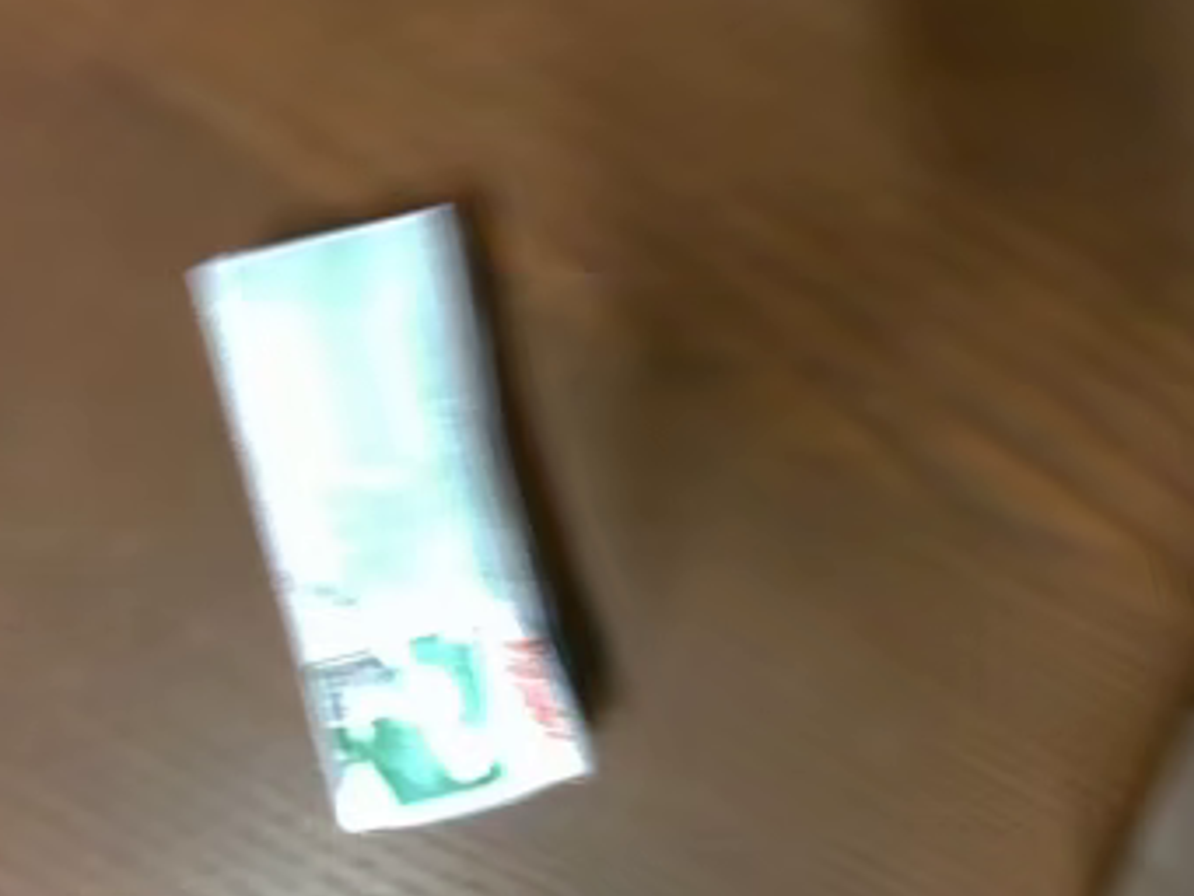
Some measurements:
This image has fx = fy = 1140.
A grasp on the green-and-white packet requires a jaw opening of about 0.051 m.
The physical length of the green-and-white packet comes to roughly 0.119 m.
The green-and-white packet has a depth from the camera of 0.224 m.
